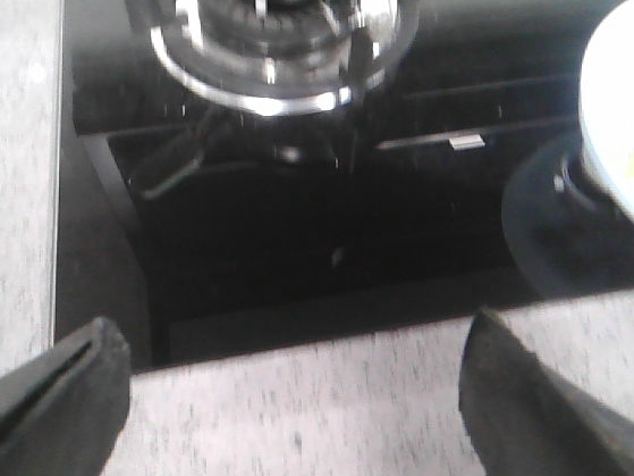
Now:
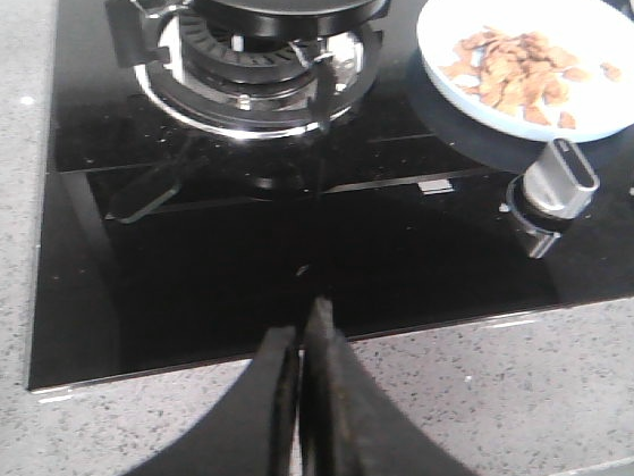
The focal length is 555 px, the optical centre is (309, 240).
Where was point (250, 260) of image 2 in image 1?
[280, 241]
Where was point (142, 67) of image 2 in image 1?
[158, 30]
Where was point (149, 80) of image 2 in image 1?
[165, 43]
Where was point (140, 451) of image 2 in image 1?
[171, 447]
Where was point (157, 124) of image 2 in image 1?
[175, 94]
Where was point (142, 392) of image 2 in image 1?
[171, 384]
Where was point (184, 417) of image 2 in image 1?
[216, 411]
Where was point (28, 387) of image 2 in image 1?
hidden
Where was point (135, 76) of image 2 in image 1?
[150, 40]
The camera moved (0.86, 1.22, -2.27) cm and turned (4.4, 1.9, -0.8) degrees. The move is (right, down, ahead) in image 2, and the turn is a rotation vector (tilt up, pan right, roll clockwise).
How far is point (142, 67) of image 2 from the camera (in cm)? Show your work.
In image 1: (158, 30)
Lens distortion: small
Corrected for the turn = (158, 30) rotated by (-4.4, -1.9, 0.8) degrees = (145, 74)
Shift in y = 74 - 67 = 7 px, too small to triangulate
Depth ≈ 40.0 cm
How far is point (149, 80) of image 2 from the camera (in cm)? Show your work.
In image 1: (165, 43)
Lens distortion: small
Corrected for the turn = (165, 43) rotated by (-4.4, -1.9, 0.8) degrees = (151, 86)
Shift in y = 86 - 80 = 6 px, too small to triangulate
Depth ≈ 39.2 cm
